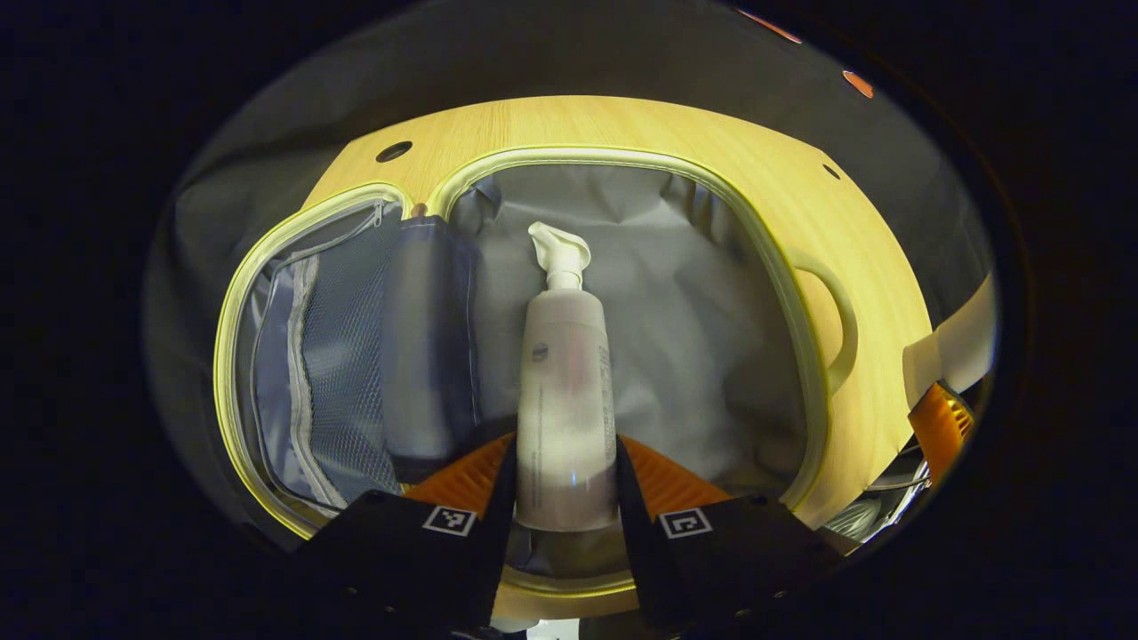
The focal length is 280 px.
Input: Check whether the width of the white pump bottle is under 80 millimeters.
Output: yes
